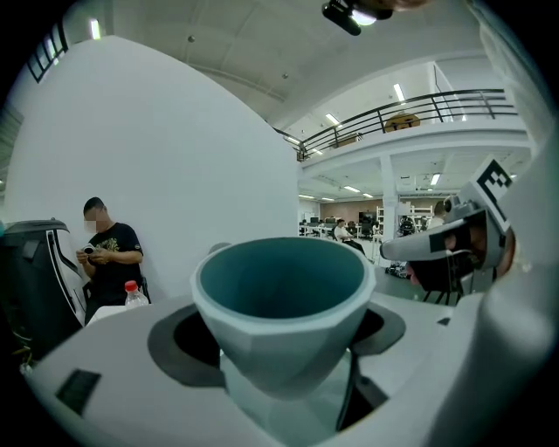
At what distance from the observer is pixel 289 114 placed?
4528 mm

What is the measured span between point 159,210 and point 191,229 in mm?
326

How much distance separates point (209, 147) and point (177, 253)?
41.18 inches

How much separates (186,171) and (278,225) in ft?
3.870

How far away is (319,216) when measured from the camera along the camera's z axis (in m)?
7.984

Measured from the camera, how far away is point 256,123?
4.619ft

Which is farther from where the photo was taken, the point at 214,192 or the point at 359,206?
the point at 359,206

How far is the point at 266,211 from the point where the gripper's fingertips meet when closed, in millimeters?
1479

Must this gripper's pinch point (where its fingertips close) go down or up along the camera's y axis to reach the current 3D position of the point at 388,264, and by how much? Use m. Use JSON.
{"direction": "down", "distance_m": 0.766}

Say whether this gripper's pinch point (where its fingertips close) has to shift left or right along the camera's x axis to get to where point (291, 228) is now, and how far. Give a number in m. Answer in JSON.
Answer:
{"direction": "right", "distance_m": 0.154}

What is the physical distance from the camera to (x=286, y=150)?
5.652 ft

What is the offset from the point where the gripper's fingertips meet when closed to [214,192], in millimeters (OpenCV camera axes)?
(-639, -362, 1071)

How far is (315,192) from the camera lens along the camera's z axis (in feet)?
22.202

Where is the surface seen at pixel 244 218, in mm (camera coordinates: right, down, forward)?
(-375, -61, 1395)

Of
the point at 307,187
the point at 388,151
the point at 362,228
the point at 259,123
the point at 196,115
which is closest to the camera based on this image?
the point at 196,115

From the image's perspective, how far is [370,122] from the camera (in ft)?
10.147

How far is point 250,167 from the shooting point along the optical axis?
140.4 centimetres

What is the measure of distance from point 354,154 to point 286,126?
12.097 ft

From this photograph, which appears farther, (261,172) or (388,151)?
(388,151)

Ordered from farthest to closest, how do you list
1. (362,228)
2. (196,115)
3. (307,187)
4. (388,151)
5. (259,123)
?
(362,228) → (307,187) → (388,151) → (259,123) → (196,115)

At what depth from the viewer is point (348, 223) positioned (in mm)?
7252

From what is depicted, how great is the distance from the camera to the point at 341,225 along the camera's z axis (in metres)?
4.071

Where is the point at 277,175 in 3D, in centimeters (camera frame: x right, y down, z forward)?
(-3.1, -64.0, 164.4)

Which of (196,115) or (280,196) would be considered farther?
(280,196)

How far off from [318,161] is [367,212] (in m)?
5.231

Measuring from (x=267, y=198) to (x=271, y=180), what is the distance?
24.2 cm

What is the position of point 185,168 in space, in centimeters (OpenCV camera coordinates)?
(-85.3, -51.2, 99.3)
